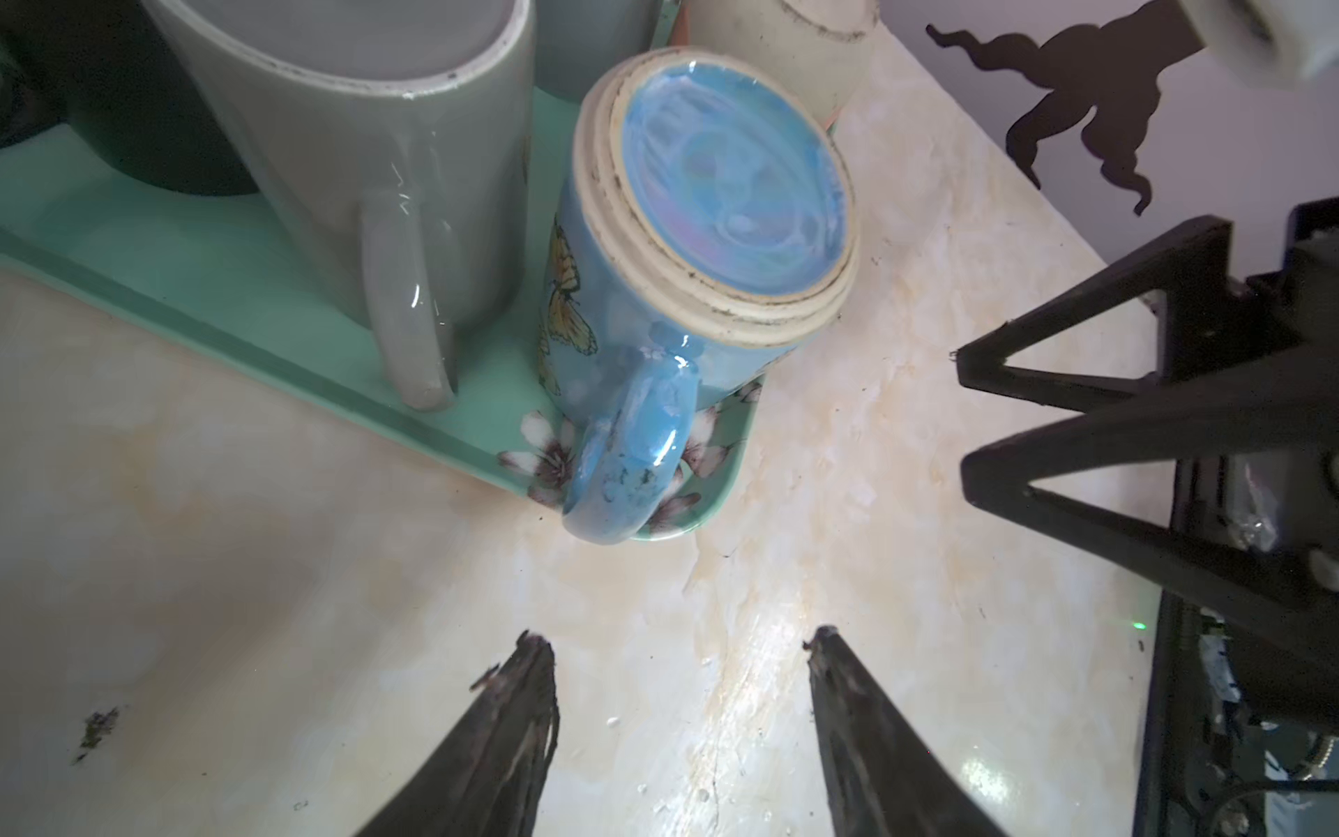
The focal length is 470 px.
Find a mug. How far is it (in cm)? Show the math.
Pixel: (704, 245)
Edges: (641, 526), (747, 65)
Apparent size = √((747 − 641)² + (526 − 65)²) = 473 px
True size ≈ 12.1 cm
Distance from the camera = focal length × true size ÷ apparent size = 470 × 12.1 ÷ 473 = 12.0 cm
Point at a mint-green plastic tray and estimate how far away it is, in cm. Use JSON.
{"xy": [192, 266], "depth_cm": 17.1}
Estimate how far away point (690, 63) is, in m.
0.124
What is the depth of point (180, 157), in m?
0.167
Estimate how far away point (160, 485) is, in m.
0.154
